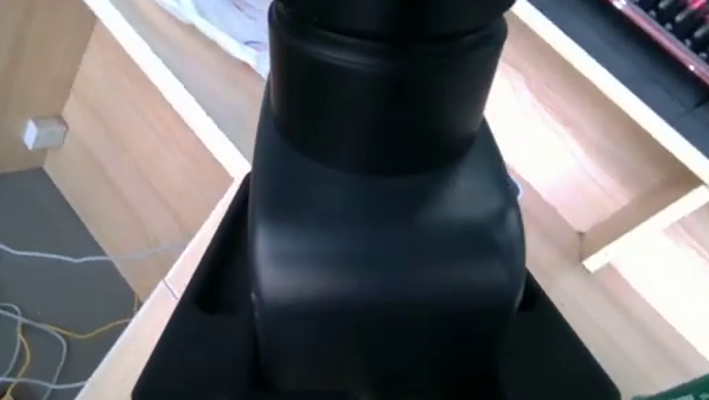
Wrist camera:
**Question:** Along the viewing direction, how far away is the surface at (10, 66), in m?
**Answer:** 0.996 m

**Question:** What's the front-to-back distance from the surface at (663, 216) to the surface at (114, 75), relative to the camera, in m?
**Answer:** 0.522 m

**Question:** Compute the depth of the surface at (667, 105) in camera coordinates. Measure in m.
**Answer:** 0.534 m

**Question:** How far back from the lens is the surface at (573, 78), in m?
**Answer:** 0.670 m

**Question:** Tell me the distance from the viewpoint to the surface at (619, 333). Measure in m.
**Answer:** 0.564 m

